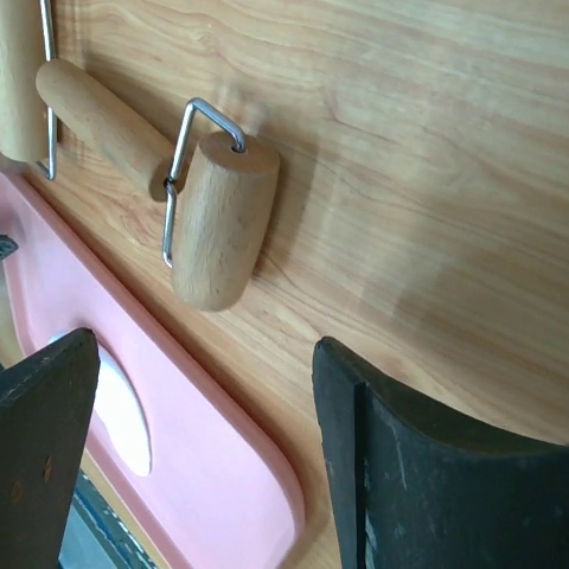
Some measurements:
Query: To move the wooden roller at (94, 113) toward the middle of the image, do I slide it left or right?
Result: right
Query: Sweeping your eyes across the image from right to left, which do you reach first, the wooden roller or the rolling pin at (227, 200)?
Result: the rolling pin
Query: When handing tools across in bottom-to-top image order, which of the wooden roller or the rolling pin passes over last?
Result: the wooden roller
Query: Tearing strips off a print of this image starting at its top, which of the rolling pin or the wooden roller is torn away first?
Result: the wooden roller
